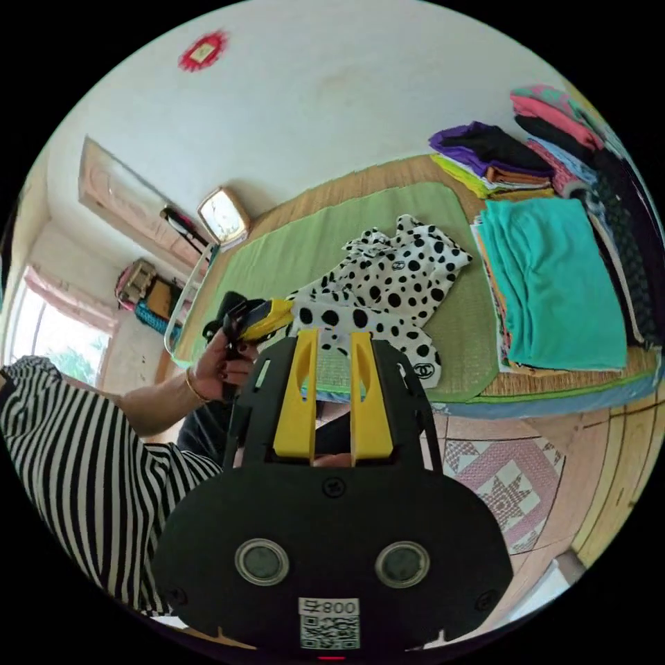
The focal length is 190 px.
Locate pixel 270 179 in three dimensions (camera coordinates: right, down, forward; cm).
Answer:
(-30.8, -80.1, 75.9)

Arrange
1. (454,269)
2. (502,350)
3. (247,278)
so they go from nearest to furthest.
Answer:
(502,350) < (454,269) < (247,278)

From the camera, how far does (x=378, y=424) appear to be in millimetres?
68

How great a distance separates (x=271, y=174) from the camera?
2.402ft

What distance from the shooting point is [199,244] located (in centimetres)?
112.5

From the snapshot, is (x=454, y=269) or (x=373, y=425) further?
(x=454, y=269)

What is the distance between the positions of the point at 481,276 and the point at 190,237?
1.66m

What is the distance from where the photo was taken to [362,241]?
1.524 feet

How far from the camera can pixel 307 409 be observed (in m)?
0.07

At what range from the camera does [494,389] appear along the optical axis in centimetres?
24.5

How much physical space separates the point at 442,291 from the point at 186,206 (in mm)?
1510

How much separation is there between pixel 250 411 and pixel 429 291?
380 mm

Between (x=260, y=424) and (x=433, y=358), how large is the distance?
29.2cm

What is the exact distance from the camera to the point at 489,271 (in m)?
0.28

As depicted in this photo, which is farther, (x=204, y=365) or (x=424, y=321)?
(x=424, y=321)

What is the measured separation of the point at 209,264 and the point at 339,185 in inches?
37.34

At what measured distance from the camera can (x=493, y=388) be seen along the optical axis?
0.25 metres

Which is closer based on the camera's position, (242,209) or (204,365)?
(204,365)

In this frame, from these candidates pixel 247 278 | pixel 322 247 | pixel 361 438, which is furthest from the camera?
pixel 247 278

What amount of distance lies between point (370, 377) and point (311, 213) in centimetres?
82.0

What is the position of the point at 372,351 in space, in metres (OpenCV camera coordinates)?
(0.022, 0.007, 0.101)

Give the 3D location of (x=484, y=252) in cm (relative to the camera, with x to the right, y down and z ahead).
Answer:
(29.1, -16.2, 28.0)

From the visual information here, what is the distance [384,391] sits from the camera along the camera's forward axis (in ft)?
0.26
